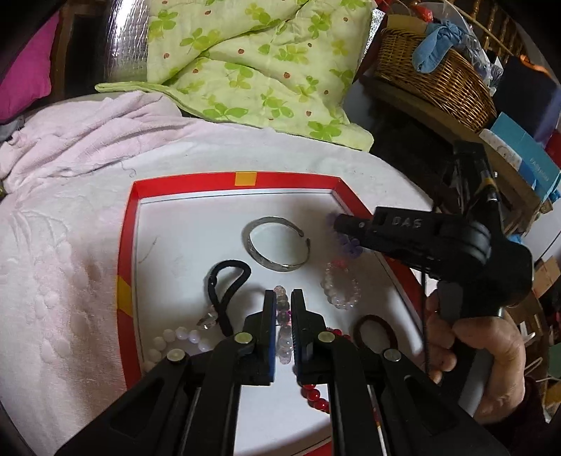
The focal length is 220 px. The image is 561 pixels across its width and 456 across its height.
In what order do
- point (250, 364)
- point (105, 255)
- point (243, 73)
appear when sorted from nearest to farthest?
1. point (250, 364)
2. point (105, 255)
3. point (243, 73)

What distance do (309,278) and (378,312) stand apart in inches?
3.17

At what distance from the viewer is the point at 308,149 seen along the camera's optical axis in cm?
42.9

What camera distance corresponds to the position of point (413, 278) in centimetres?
20.3

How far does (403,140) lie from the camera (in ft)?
2.901

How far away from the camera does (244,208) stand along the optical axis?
23.0 centimetres

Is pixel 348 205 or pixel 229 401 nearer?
pixel 229 401

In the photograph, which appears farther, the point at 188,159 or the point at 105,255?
the point at 188,159

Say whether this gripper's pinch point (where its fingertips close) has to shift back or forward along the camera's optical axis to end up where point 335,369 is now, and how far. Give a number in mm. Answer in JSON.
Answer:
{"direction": "back", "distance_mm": 70}

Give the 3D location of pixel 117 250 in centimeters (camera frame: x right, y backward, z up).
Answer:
(-15.4, -16.1, -0.9)

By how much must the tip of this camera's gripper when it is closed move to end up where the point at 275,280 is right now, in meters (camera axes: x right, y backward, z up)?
(-0.004, -0.053, 0.001)

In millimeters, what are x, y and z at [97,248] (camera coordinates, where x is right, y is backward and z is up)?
(-177, -152, -7)

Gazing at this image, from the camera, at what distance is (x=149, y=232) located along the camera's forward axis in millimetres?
177

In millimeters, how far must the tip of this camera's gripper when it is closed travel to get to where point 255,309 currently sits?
41

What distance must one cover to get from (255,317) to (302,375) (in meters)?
0.037

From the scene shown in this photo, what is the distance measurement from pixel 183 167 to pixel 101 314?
0.756 ft

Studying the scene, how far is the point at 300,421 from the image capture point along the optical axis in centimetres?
11.2

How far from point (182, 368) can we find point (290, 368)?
0.100 metres

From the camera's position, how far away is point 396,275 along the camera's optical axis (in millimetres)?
223

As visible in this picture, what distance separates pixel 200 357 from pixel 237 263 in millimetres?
109

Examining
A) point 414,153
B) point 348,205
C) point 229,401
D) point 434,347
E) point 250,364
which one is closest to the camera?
point 229,401

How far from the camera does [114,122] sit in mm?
230

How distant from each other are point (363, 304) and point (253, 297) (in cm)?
10.6

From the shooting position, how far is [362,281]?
0.212 m

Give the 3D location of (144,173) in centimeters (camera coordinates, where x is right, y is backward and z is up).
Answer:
(-19.2, -25.1, 9.6)

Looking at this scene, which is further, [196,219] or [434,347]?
[196,219]

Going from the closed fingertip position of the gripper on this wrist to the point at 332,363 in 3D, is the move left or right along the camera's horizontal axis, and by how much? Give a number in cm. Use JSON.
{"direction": "right", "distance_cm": 1.9}
